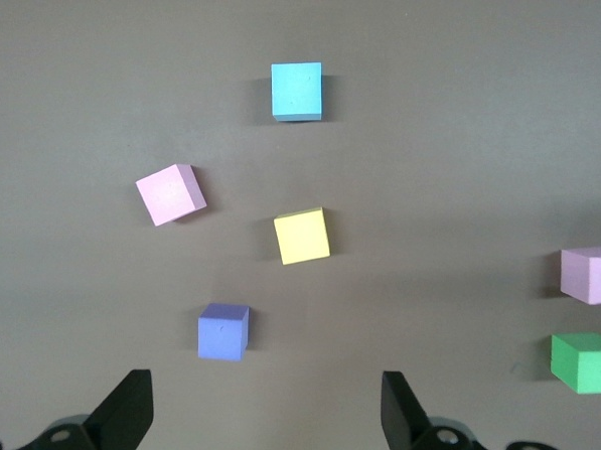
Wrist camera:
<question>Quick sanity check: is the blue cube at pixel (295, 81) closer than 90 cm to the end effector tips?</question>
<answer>yes</answer>
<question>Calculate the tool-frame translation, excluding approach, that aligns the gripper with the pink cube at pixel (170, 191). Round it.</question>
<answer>Move the gripper 15 cm to the left and 10 cm up.</answer>
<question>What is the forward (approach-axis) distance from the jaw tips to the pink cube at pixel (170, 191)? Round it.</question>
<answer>35 cm ahead.</answer>
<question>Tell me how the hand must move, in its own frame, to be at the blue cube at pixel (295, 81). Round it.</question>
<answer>Measured from the fingertips in the end effector's frame, the blue cube at pixel (295, 81) lies 1 cm to the right, 23 cm up and 33 cm forward.</answer>
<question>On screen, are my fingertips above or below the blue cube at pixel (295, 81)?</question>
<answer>In the camera image, the fingertips are below the blue cube at pixel (295, 81).</answer>
